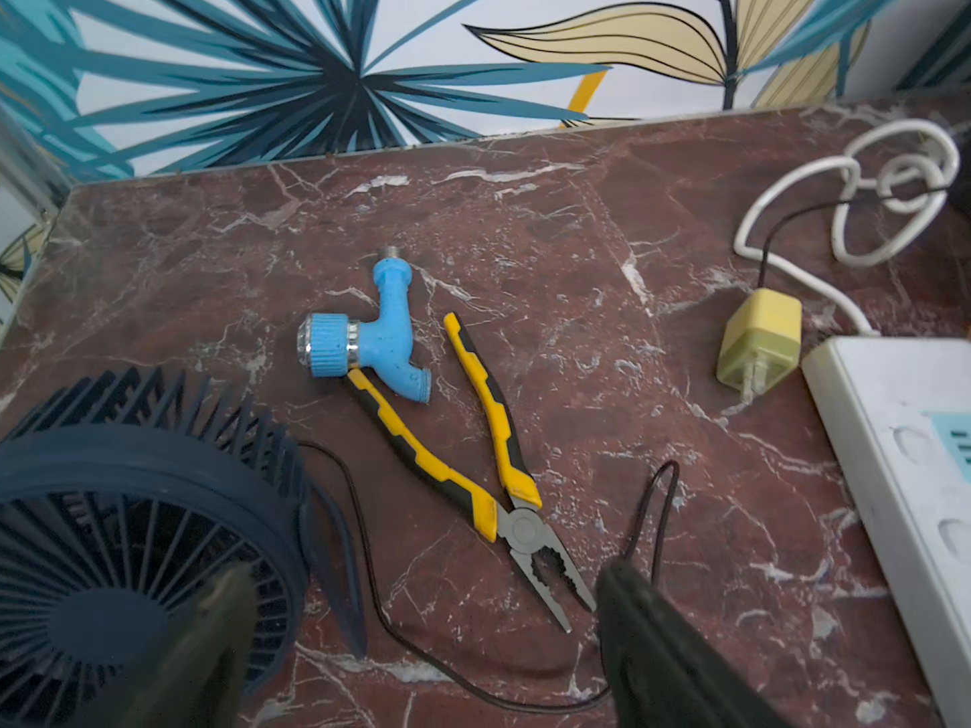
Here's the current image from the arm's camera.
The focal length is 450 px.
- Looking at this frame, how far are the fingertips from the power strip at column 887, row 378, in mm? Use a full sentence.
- From the end effector fingertips to the power strip at column 887, row 378 it is 296 mm.
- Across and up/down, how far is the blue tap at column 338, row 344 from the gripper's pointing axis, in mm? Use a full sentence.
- To line the gripper up with the blue tap at column 338, row 344 in its own frame, it should move 51 mm left and 45 mm down.
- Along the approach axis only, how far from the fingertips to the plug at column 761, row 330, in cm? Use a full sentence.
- Looking down the gripper's axis, the fingertips are behind the plug at column 761, row 330 by 16.1 cm.
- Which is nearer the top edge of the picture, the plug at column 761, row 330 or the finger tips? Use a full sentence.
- The plug at column 761, row 330 is nearer the top of the picture than the finger tips.
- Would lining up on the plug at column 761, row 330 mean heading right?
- Yes
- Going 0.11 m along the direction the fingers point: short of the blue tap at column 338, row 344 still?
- Yes
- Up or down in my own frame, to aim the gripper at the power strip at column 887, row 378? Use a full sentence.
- To aim directly at the power strip at column 887, row 378, the end effector must shift, in its own frame, down.
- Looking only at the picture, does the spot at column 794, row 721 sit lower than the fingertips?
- Yes.
